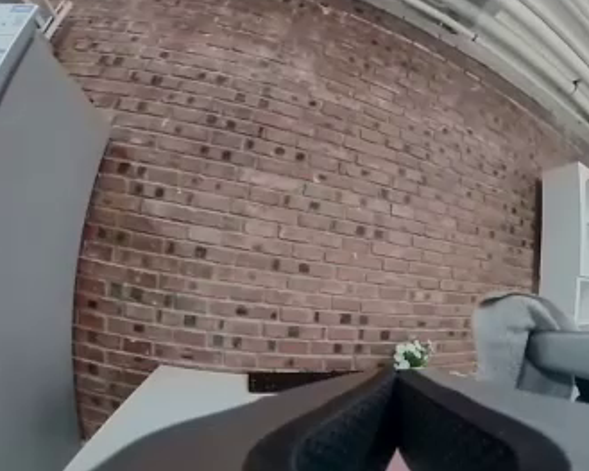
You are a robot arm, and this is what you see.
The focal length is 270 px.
How far is it from the point at (328,122) over to the point at (222,274)? Give it in cm. Number only. 70.8
Find the brick wall and give the pixel. (290,201)
